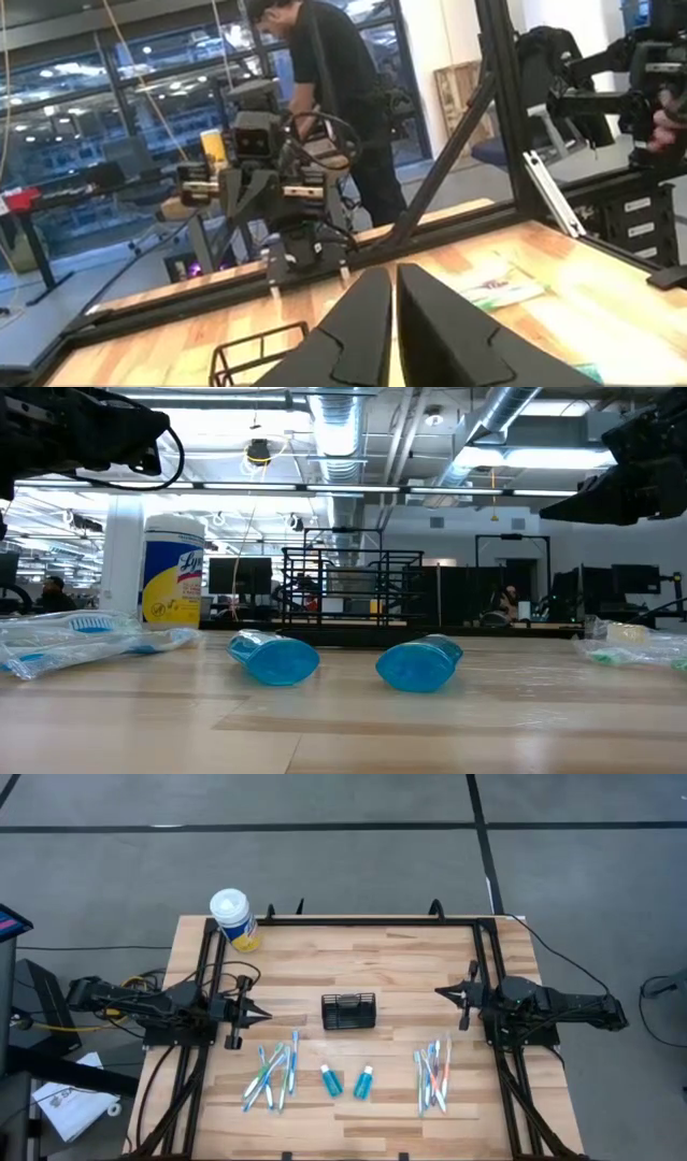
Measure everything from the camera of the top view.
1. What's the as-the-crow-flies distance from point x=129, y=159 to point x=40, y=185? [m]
About 0.714 metres.
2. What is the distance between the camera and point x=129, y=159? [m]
About 4.243 metres.
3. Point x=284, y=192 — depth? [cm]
About 60.3 centimetres.
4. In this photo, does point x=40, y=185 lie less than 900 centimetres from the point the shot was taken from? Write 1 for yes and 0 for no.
1
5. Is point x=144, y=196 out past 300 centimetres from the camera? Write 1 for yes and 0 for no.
1
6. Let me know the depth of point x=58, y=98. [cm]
About 413.2 centimetres.
